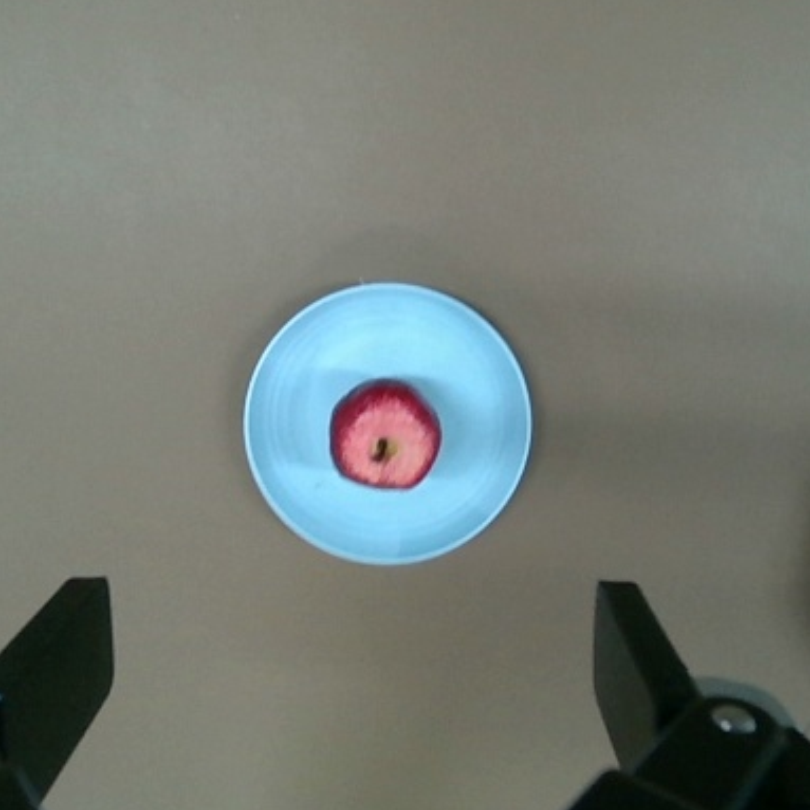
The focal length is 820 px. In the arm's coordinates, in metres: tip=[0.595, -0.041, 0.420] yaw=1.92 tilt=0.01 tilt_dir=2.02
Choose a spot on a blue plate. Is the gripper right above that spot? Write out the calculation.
Blue plate: pixel (377, 330)
Spot straight below the gripper: (385, 355)
Gap right in the picture ≈ -0.005 m
Gap up in the picture ≈ 0.019 m
Picture right, in the arm's axes = (cos(yaw), sin(yaw)) = (cos(1.92), sin(1.92)) = (-0.342, 0.940)
Picture up, in the arm's axes = (-sin(yaw), cos(yaw)) = (-0.940, -0.342)
Move = gap right · picture right + gap up · picture up = -0.005 · (-0.342, 0.940) + 0.019 · (-0.940, -0.342) = (-0.016, -0.011) m
Goal = tip + move = (0.595, -0.041) + (-0.016, -0.011) = (0.579, -0.052) m
Length of the move = √((-0.016)² + (-0.011)²) = 0.019 m
Lined up (within 0.02 m)? 0.019 < 0.02, so yes
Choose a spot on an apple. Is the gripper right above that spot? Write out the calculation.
Apple: pixel (385, 428)
Spot straight below the gripper: (385, 355)
Gap right in the picture ≈ 0.001 m
Gap up in the picture ≈ -0.035 m
Picture right, in the arm's axes = (cos(yaw), sin(yaw)) = (cos(1.92), sin(1.92)) = (-0.342, 0.940)
Picture up, in the arm's axes = (-sin(yaw), cos(yaw)) = (-0.940, -0.342)
Move = gap right · picture right + gap up · picture up = 0.001 · (-0.342, 0.940) + (-0.035) · (-0.940, -0.342) = (0.033, 0.013) m
Goal = tip + move = (0.595, -0.041) + (0.033, 0.013) = (0.628, -0.028) m
Length of the move = √(0.033² + 0.013²) = 0.035 m
Lined up (within 0.02 m)? 0.035 ≥ 0.02, so no
